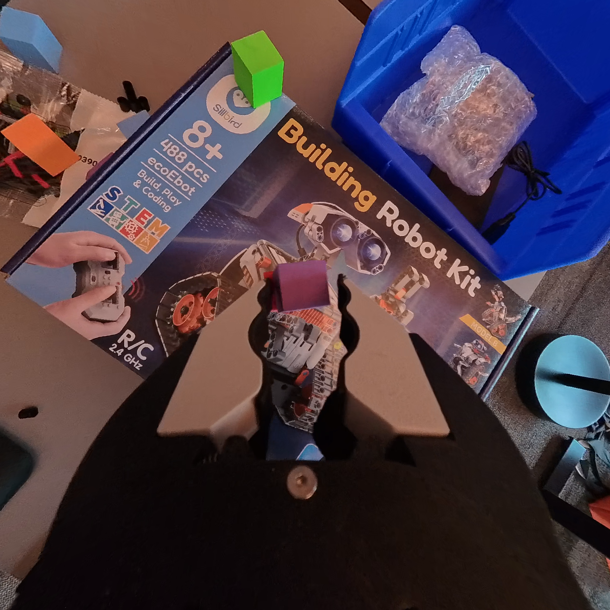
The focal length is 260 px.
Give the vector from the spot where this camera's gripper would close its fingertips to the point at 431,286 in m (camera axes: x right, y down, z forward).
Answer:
(0.099, 0.001, 0.048)

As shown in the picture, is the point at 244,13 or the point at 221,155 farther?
the point at 244,13

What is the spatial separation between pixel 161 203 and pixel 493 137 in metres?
0.28

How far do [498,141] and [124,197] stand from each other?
30.1 cm

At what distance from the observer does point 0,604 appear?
2.488 feet

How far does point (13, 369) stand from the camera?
206mm

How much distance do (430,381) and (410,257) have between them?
146 mm

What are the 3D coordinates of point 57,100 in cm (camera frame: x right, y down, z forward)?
(-20.9, -17.2, 21.5)

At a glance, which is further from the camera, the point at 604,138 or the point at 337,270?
the point at 604,138

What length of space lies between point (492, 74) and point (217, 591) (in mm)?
353

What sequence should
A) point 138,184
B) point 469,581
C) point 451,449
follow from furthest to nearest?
point 138,184, point 451,449, point 469,581

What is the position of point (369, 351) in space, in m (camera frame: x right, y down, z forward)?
(0.021, 0.015, 0.085)

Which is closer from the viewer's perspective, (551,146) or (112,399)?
(112,399)

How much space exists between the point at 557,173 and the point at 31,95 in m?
0.50

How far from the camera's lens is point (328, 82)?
0.26 meters

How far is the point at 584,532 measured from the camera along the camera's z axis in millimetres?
876

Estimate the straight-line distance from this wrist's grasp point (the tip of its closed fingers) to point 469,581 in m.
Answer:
0.13

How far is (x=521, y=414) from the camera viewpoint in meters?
1.07

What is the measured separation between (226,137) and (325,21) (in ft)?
0.67

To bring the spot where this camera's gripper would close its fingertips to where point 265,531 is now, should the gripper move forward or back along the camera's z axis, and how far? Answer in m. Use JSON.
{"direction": "back", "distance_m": 0.109}

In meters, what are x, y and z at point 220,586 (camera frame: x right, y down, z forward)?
(-0.012, 0.042, 0.038)

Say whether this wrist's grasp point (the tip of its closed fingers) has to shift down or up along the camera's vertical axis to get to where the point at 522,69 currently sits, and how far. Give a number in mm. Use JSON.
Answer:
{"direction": "up", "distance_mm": 254}

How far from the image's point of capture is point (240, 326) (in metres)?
0.10

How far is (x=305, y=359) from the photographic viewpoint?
0.18m

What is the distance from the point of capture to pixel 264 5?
0.26 meters

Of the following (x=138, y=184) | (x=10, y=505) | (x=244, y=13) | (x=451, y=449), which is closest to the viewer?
(x=451, y=449)

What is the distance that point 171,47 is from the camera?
0.24m
